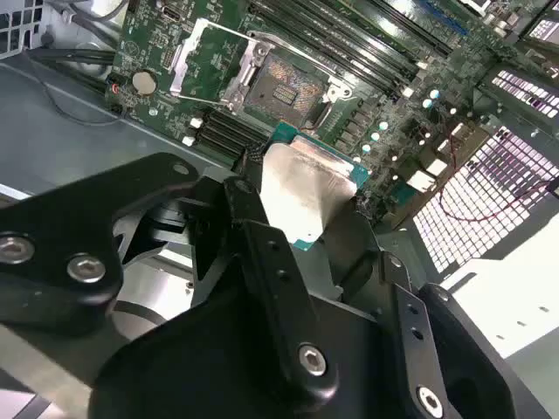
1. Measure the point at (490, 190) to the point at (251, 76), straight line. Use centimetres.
roughly 21.3 cm
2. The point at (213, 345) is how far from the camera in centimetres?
6.4 cm or so.
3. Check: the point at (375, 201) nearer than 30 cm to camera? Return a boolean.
False
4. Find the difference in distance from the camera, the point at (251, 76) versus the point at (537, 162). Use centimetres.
It's 5.6 cm farther away.
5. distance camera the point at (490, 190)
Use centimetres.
Around 26.7 cm.
